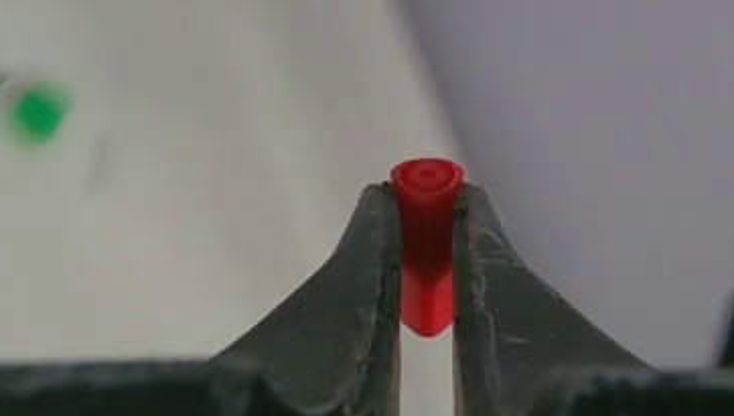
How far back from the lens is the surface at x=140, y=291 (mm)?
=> Around 542 millimeters.
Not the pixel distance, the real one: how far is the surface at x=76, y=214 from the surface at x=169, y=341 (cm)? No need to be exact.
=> That's roughly 9 centimeters.
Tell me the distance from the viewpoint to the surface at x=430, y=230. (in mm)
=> 122 millimeters or so.
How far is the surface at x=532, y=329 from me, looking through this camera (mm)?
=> Close to 87 millimeters.
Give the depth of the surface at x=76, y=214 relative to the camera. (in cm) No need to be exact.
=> Depth: 53 centimeters.
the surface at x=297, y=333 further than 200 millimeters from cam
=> no
